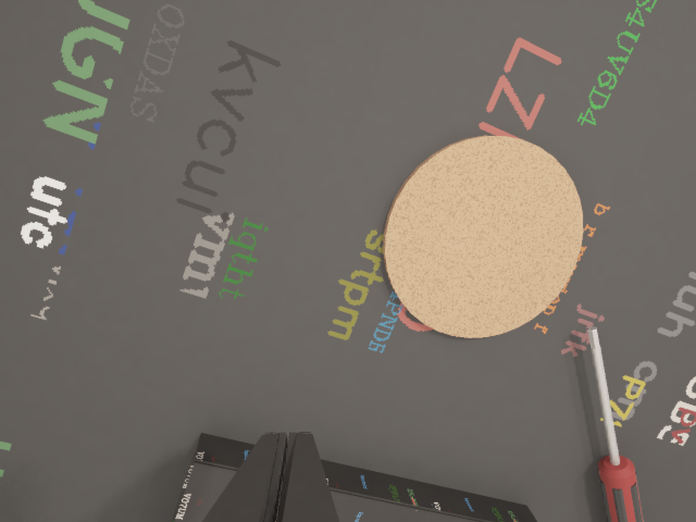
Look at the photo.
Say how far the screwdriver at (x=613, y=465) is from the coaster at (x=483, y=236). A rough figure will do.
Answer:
Straight line: 15 centimeters.
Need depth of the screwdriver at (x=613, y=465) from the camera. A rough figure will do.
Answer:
Roughly 27 centimeters from the viewpoint.
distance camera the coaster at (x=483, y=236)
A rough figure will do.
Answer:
That's 23 centimeters.
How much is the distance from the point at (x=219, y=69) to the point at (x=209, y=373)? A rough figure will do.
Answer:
Close to 13 centimeters.
